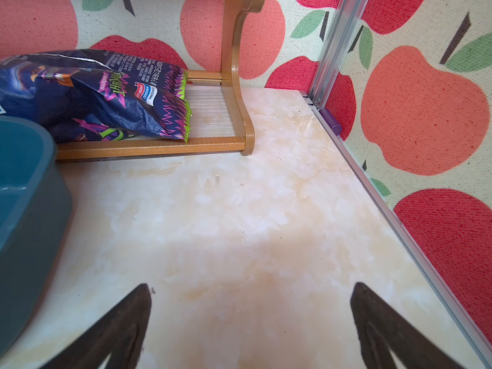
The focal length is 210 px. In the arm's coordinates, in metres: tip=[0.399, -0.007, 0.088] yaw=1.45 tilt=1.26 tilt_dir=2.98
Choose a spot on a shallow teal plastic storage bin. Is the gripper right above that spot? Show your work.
Shallow teal plastic storage bin: at (10, 192)
Going straight down, the gripper lands at: (234, 332)
Offset right in the picture ≈ -0.205 m
Offset up in the picture ≈ 0.085 m
Picture right, in the arm's axes = (cos(yaw), sin(yaw)) = (cos(1.45), sin(1.45)) = (0.121, 0.993)
Picture up, in the arm's axes = (-sin(yaw), cos(yaw)) = (-0.993, 0.121)
Move = offset right · picture right + offset up · picture up = -0.205 · (0.121, 0.993) + 0.085 · (-0.993, 0.121) = (-0.109, -0.193) m
Target = tip + move = (0.399, -0.007) + (-0.109, -0.193) = (0.290, -0.200) m
Distance to move = √((-0.109)² + (-0.193)²) = 0.222 m
Lined up (within 0.02 m)? 0.222 ≥ 0.02, so no
